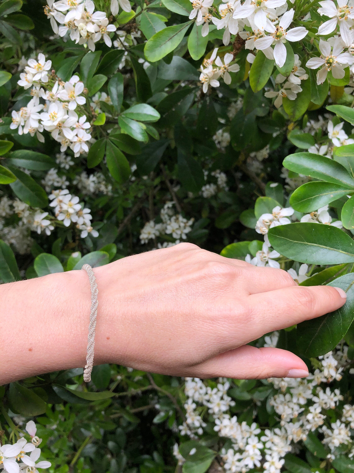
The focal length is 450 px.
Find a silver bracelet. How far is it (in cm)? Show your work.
Position in the image: (91, 323)
Edges: (89, 381), (90, 266)
Size in the image = sqrt((90 - 89)^2 + (381 - 266)^2) = 115 px
Actual size: about 6.7 cm
Distance = focal length * actual size / size in the image = 450 * 6.7 / 115 = 26.2 cm
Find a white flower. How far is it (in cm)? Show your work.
Position in the image: (281, 37)
Edges: (262, 49), (294, 12)
Size in the image = sqrt((294 - 262)^2 + (49 - 12)^2) = 49 px
Actual size: about 2.9 cm
Distance = focal length * actual size / size in the image = 450 * 2.9 / 49 = 26.6 cm
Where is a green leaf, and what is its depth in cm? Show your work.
Position in the image: (316, 196)
Edges: (290, 202), (347, 188)
Size in the image = sqrt((347 - 290)^2 + (202 - 188)^2) = 59 px
Actual size: about 3.6 cm
Distance = focal length * actual size / size in the image = 450 * 3.6 / 59 = 27.5 cm
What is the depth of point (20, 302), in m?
0.278
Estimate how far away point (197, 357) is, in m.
0.257
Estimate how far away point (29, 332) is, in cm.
26.9
